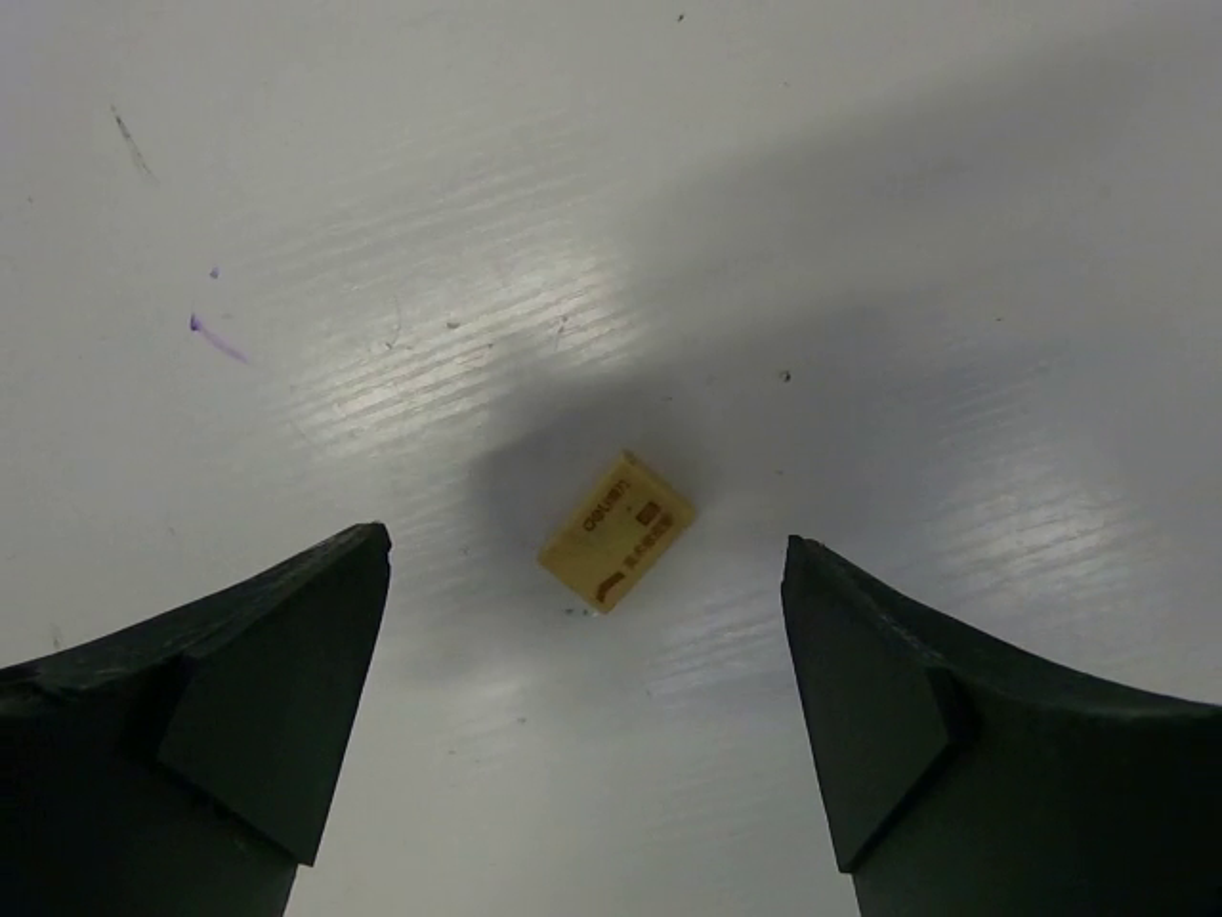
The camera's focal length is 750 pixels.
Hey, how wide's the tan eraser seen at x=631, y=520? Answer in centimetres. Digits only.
2.1
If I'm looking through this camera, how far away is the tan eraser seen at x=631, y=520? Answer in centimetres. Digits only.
16.9
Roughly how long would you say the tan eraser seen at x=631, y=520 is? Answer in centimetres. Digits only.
3.3
